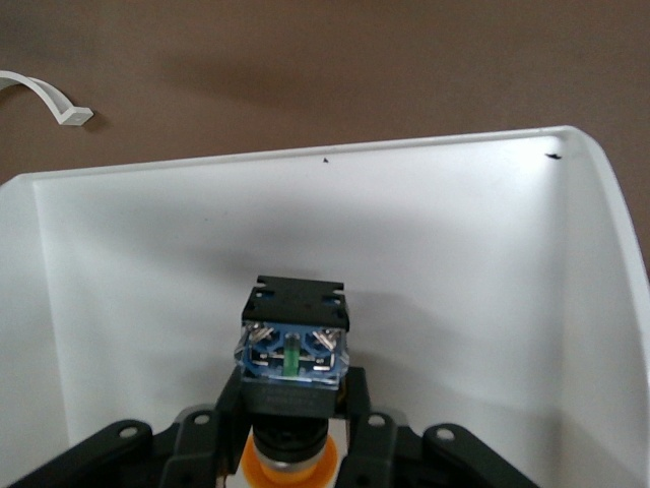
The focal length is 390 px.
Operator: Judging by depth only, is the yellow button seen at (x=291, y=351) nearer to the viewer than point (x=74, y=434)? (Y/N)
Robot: Y
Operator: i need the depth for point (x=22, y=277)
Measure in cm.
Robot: 21.1 centimetres
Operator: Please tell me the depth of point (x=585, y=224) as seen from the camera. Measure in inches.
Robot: 5.8 inches
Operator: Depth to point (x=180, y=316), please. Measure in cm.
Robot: 21.0 centimetres
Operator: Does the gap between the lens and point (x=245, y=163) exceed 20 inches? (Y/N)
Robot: N
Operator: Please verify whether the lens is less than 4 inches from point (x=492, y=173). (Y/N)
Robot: N
